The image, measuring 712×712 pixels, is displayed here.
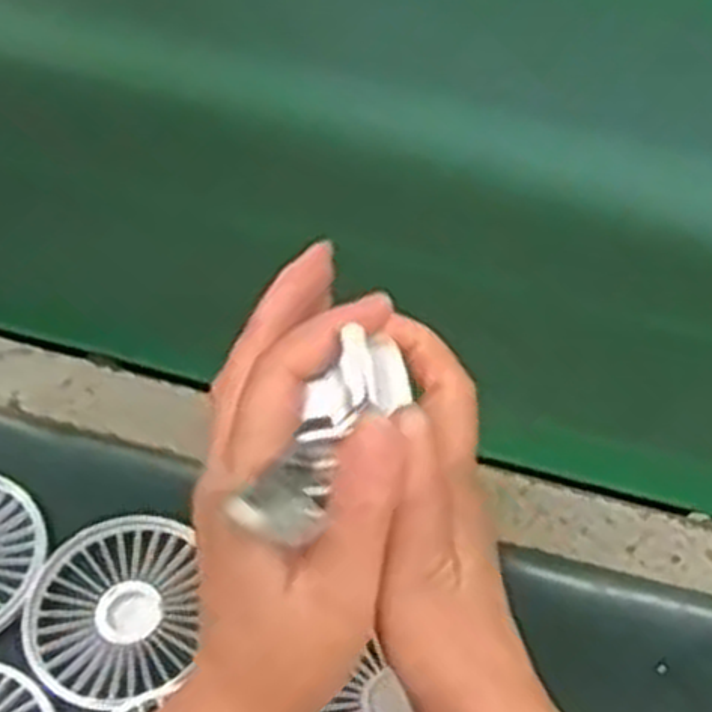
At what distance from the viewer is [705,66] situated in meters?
0.715

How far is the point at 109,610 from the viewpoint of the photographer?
558 mm

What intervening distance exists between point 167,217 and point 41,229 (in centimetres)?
6.8

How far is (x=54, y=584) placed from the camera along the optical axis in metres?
0.569

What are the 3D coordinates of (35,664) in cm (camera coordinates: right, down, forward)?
(-14.1, 13.9, 55.1)

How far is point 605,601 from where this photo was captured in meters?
0.523

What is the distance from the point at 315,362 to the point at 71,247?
34.4 cm

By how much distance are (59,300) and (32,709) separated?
0.240 metres

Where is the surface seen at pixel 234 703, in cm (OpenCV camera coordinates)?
(-3.9, 11.2, 38.6)

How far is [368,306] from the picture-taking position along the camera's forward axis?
40.7 cm

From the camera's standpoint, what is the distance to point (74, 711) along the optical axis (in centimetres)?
53.7

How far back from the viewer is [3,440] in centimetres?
61.8

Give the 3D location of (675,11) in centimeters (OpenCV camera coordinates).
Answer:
(19.4, -20.9, 72.1)

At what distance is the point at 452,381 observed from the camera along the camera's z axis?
1.437 ft

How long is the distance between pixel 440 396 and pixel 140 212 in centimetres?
33.6

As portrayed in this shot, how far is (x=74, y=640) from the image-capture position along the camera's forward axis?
0.556 metres
